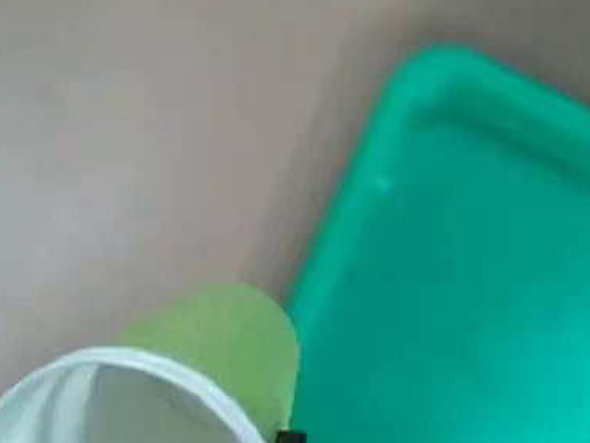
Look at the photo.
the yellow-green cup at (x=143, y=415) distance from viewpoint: 177 mm
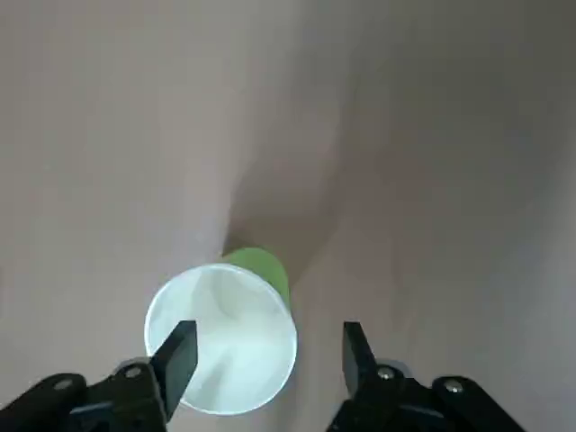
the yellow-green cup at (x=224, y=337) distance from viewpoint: 223 mm
